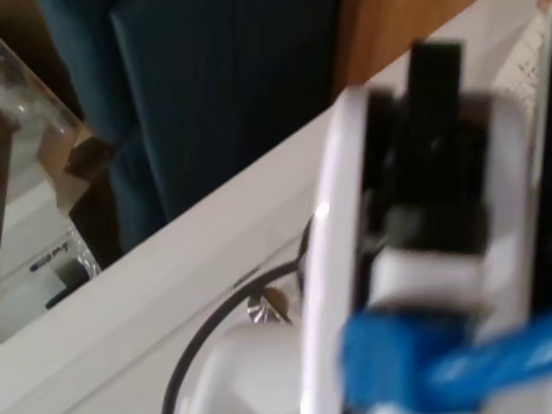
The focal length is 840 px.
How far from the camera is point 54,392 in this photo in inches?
56.75

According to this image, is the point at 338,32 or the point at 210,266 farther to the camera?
the point at 338,32

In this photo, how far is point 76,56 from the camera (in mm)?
2050

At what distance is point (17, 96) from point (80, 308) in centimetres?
203.3

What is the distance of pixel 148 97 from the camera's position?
2.210 m

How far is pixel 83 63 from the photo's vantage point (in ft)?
6.782

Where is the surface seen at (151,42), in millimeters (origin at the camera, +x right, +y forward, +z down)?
(-297, 2039, -393)

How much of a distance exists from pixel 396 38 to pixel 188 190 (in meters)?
0.831

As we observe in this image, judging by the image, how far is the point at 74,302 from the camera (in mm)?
1514

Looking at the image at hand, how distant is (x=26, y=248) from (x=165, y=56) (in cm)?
347.9

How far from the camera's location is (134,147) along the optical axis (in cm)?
254.4

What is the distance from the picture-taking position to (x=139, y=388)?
1.454m

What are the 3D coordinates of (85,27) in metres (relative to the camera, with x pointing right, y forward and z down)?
(-0.435, 1.954, -0.410)

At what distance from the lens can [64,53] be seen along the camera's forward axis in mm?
2065

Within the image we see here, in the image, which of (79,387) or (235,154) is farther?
(235,154)

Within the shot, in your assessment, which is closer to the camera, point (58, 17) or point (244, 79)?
point (58, 17)

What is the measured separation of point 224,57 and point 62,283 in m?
3.574

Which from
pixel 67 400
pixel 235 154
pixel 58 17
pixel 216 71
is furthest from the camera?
pixel 235 154

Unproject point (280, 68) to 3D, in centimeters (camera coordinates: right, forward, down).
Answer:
(1.3, 257.8, -42.1)

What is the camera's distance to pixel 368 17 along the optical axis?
2576 millimetres

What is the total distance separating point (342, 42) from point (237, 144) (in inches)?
19.13

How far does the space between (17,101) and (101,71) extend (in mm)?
1373

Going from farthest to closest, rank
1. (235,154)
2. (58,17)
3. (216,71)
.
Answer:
(235,154), (216,71), (58,17)
